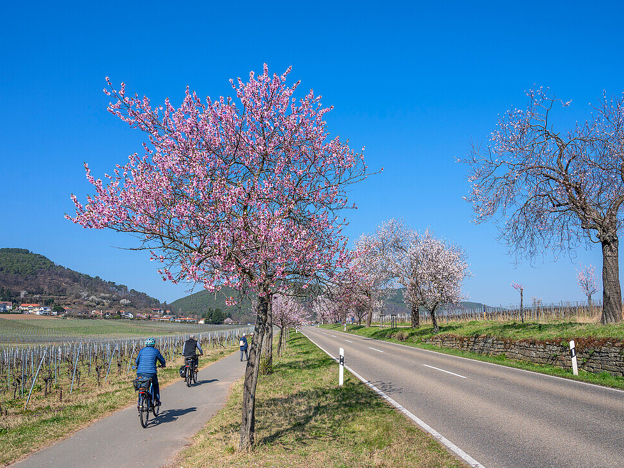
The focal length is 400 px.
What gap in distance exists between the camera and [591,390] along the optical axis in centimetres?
1105

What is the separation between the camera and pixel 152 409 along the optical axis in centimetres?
1036

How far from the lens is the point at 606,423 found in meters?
7.60

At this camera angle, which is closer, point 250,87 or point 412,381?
point 250,87

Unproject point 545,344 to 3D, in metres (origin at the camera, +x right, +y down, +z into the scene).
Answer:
(10.05, 4.74, 17.27)

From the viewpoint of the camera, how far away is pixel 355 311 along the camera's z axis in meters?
60.6

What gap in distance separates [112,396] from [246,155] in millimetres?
11676

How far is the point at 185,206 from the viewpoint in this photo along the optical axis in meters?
6.90

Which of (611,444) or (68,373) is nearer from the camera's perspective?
(611,444)

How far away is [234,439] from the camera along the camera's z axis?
8.15 meters

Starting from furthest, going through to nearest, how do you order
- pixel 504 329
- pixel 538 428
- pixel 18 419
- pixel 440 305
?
pixel 440 305 > pixel 504 329 > pixel 18 419 > pixel 538 428

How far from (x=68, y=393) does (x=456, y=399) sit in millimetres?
15541

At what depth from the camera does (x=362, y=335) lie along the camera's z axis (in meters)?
53.3

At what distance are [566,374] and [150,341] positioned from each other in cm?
1371

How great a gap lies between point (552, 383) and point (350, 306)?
753cm

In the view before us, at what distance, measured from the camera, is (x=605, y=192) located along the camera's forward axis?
19169mm

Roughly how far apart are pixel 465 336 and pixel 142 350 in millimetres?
20654

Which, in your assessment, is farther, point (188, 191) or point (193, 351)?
point (193, 351)

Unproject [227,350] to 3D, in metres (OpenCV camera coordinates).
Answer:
(-8.61, 11.78, 41.21)

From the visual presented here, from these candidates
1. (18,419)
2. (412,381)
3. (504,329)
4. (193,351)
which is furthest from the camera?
(504,329)

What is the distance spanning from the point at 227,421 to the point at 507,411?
6.56 meters

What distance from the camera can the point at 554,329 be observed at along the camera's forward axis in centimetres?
1936

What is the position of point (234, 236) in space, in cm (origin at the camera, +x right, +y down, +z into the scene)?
(-132, 4, 691)
